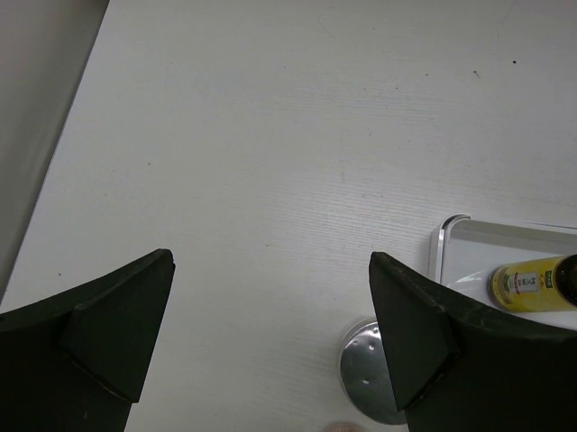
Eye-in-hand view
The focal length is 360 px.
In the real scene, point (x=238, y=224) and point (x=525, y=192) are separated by 11.9 inches, point to point.
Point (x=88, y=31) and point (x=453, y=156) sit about 21.2 inches from each other.
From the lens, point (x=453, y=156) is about 14.9 inches away.
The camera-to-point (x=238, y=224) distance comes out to 15.6 inches.
